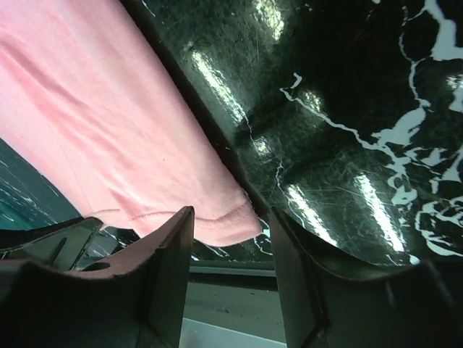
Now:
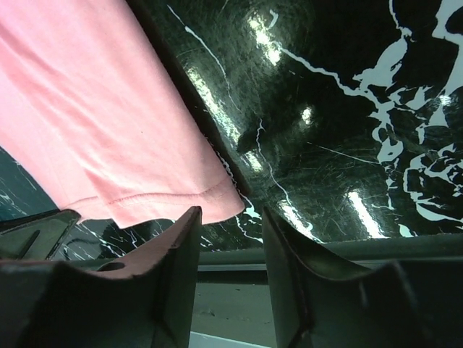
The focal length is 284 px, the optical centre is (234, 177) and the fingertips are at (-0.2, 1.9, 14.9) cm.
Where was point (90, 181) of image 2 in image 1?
[113, 198]
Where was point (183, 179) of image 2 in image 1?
[203, 203]
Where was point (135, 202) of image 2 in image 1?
[157, 218]
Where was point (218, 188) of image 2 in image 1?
[236, 213]
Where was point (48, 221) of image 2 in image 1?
[74, 229]
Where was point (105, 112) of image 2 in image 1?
[128, 140]
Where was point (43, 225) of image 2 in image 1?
[69, 233]
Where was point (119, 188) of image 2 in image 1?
[142, 205]
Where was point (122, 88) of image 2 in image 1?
[146, 123]
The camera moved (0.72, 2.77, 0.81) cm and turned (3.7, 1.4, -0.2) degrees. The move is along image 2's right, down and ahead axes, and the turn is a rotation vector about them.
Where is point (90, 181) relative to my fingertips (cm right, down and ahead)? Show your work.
Same point in image 1: (113, 198)
Lens distortion: small
Corrected for the turn = (113, 198) rotated by (-3.7, -1.4, 0.2) degrees = (104, 216)
Parallax in y = 216 - 181 = 35 px
Pixels from centre = 216 - 177 = 39 px
Depth = (focal length · move down - pixels from centre · move ahead) / parallax = (284 · 2.77 - 39 · 0.81) / 35 = (786.68 - 31.59) / 35 = 755.09 / 35 = 21.6 cm
Right of the camera = (x - centre x) · depth / focal length = (90 - 234) · 21.6 / 284 = -11.0 cm
Down from the camera = (y - centre y) · depth / focal length = (181 - 177) · 21.6 / 284 = 0.3 cm
Offset = (right, down, depth) - fingertips = (-11.0, 0.3, 21.6) - (-0.2, 1.9, 14.9) = (-10.8, -1.6, 6.7) cm
Between the fingers? no
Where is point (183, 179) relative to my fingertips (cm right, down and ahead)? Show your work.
Same point in image 1: (203, 203)
Lens distortion: small
Corrected for the turn = (203, 203) rotated by (-3.7, -1.4, 0.2) degrees = (196, 222)
Parallax in y = 222 - 179 = 43 px
Pixels from centre = 222 - 177 = 45 px
Depth = (focal length · move down - pixels from centre · move ahead) / parallax = (284 · 2.77 - 45 · 0.81) / 43 = (786.68 - 36.45) / 43 = 750.23 / 43 = 17.4 cm
Right of the camera = (x - centre x) · depth / focal length = (183 - 234) · 17.4 / 284 = -3.1 cm
Down from the camera = (y - centre y) · depth / focal length = (179 - 177) · 17.4 / 284 = 0.1 cm
Offset = (right, down, depth) - fingertips = (-3.1, 0.1, 17.4) - (-0.2, 1.9, 14.9) = (-2.9, -1.8, 2.5) cm
Between the fingers? no
